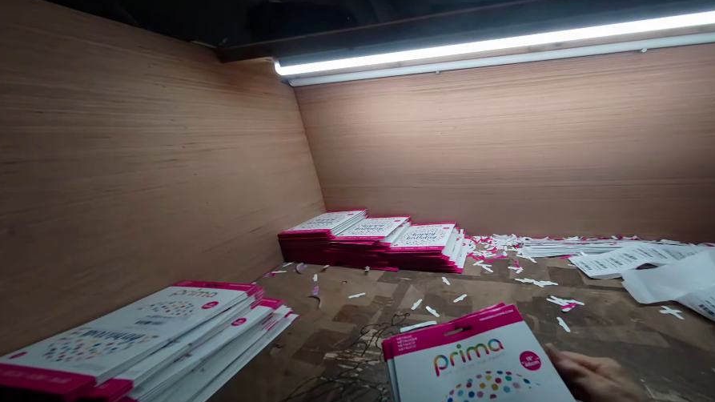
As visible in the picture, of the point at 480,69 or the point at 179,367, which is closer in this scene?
the point at 179,367

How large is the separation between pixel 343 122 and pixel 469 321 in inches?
25.27

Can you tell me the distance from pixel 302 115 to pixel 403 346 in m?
0.72

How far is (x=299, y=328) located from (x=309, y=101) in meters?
0.67

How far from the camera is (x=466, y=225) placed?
67.6 cm

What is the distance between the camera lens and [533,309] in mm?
368

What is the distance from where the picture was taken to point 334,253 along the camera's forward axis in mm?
649

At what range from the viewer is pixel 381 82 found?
59.3 cm

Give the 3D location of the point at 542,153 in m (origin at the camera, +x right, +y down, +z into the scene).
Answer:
(0.443, -0.153, 0.514)

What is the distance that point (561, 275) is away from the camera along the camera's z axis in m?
0.43

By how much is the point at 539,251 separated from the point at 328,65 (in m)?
0.70

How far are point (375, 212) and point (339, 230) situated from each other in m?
0.16

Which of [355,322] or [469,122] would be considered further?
[469,122]

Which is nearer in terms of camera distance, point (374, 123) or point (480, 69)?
point (480, 69)

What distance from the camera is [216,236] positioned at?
574 mm

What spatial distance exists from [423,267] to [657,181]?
0.63 m

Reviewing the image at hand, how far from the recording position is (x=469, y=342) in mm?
236

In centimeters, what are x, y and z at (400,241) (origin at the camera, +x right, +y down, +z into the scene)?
(10.8, 13.2, 62.3)

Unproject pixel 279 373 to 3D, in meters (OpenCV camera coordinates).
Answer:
(-0.097, 0.307, 0.394)

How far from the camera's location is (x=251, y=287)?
1.549 feet

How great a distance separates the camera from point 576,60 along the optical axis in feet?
1.30
